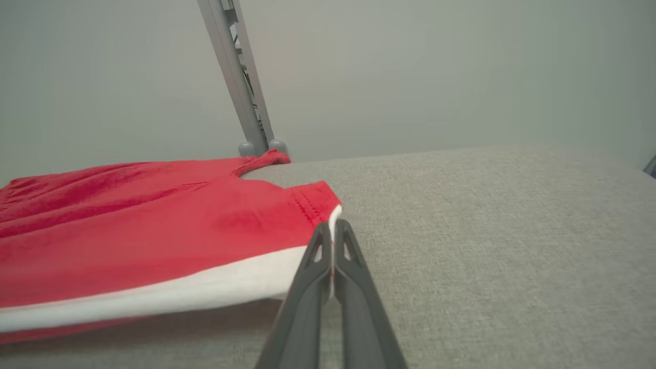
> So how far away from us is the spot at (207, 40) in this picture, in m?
Looks like 0.44 meters.
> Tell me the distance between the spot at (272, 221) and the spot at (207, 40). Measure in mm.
The distance is about 437 millimeters.
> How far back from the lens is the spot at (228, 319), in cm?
It's 14 centimeters away.
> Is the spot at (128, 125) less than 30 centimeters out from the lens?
nope
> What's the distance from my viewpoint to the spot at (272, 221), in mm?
Depth: 185 millimeters.
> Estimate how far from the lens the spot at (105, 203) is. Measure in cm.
I'd estimate 23 centimeters.
